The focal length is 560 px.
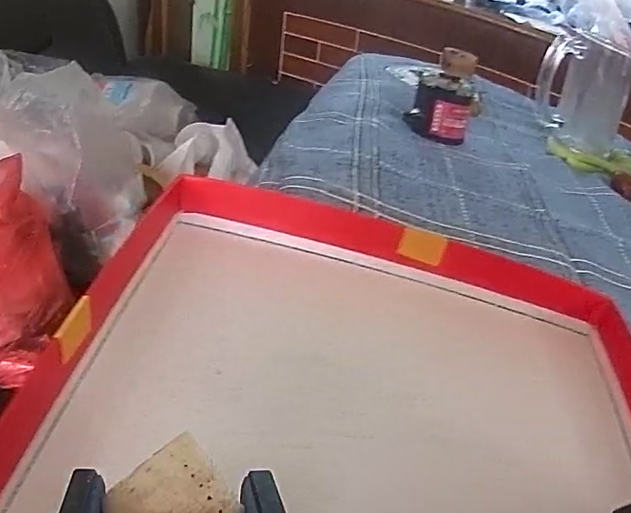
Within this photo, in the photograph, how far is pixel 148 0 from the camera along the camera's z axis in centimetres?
147.3

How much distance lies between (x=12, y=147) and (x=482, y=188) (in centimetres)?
53.9

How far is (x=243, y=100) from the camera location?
3.874 ft

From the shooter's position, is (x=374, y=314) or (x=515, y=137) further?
(x=515, y=137)

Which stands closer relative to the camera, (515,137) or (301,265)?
(301,265)

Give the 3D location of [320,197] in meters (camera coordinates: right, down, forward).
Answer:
(0.004, -0.037, 0.356)

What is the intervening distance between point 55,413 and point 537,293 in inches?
10.02

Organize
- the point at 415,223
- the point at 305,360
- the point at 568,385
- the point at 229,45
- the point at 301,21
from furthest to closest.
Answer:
the point at 229,45 → the point at 301,21 → the point at 415,223 → the point at 568,385 → the point at 305,360

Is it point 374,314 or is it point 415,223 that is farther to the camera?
point 415,223

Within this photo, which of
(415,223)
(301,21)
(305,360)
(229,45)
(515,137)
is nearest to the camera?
(305,360)

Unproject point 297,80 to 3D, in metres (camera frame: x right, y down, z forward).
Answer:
(-0.027, -0.423, 1.313)

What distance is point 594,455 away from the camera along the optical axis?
222mm

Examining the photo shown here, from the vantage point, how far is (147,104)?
3.047ft

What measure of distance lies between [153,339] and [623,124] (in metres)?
1.14

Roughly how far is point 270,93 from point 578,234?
3.098 feet

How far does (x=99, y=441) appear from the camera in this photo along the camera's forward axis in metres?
0.16

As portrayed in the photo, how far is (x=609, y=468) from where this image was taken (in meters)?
0.22

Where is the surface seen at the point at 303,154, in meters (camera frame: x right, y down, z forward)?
(-0.007, -0.075, 0.413)

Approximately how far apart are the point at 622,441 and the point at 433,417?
11.0 centimetres

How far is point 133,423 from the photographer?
0.17 meters

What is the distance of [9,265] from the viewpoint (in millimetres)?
525

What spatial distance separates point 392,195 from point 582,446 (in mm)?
221

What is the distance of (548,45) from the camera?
101.5 centimetres
